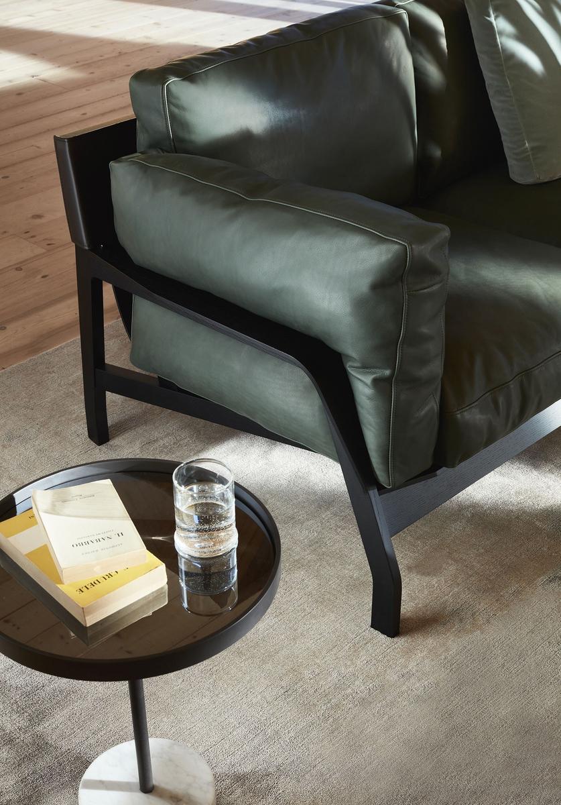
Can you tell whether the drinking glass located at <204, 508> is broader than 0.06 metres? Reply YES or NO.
YES

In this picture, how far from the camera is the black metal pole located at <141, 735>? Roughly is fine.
around 2.0 metres

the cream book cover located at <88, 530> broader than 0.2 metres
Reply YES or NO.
NO

